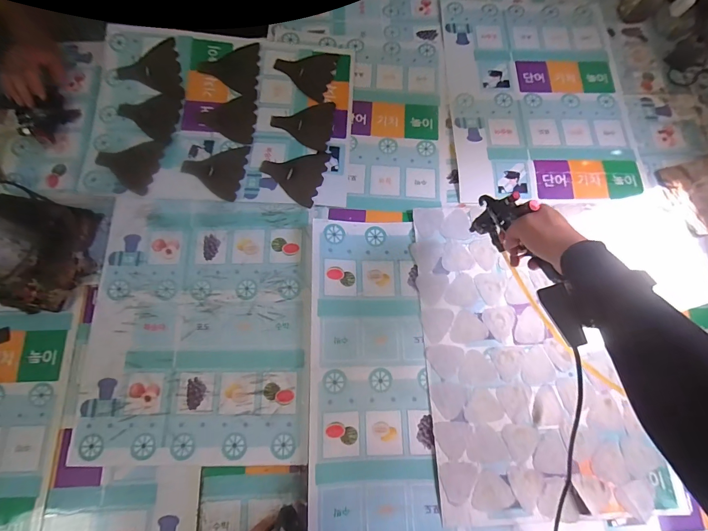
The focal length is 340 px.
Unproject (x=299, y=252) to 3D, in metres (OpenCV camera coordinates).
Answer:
(-0.100, -0.023, 0.635)

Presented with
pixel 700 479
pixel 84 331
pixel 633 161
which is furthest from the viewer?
pixel 633 161

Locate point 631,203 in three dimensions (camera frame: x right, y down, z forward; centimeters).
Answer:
(54.5, -12.1, 67.5)

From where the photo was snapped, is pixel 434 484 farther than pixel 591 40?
No

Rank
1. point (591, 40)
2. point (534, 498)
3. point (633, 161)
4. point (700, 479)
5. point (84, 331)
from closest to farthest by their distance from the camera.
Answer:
point (700, 479) → point (534, 498) → point (84, 331) → point (633, 161) → point (591, 40)

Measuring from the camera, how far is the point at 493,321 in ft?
2.004

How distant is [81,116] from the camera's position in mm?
703

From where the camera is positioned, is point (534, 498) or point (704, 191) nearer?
point (534, 498)

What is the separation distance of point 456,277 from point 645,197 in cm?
41.8

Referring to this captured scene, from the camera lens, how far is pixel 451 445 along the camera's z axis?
1.832ft

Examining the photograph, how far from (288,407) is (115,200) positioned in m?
0.510

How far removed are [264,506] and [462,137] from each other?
758 millimetres

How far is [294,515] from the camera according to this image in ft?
1.471

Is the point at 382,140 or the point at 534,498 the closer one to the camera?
the point at 534,498

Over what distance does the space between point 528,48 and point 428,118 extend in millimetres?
285

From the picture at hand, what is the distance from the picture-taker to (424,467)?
0.557 metres

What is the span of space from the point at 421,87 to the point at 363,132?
16.7 centimetres

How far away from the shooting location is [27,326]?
62.9 cm

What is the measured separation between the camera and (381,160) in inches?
27.36

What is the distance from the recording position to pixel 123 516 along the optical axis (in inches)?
22.79

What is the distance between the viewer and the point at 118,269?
64.2 cm

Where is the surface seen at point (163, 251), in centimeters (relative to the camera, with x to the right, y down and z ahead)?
(-35.7, -2.7, 64.6)

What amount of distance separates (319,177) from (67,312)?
1.750 feet
